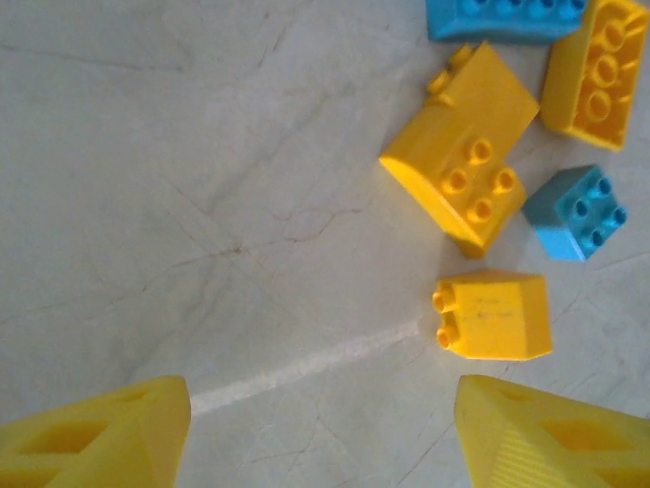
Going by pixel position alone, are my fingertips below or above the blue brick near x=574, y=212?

Below.

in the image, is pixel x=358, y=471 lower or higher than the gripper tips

Lower.

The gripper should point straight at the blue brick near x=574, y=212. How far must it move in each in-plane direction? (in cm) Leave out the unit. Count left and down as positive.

-10.8, -1.1

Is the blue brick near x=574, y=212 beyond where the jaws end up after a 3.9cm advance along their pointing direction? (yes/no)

Yes.

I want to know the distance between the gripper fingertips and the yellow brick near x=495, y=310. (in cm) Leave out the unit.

9.3

